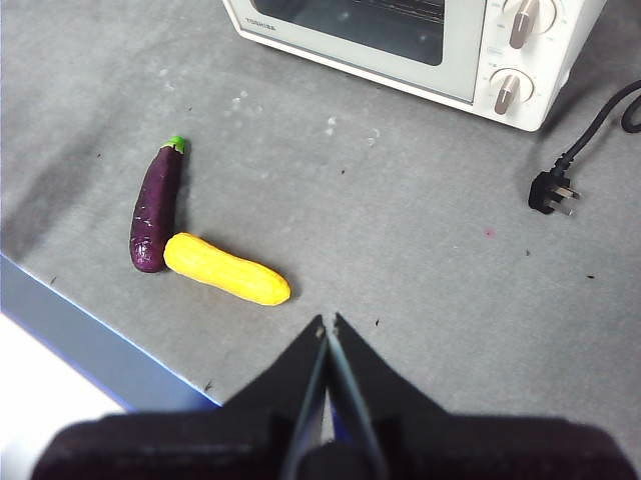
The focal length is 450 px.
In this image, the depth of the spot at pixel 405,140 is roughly 18.9in.
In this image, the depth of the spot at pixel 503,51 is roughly 14.2in.
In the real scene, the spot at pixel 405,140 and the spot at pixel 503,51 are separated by 5.5in, point to point.
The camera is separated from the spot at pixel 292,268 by 17.5in.
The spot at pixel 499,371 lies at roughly 14.7in from the camera.
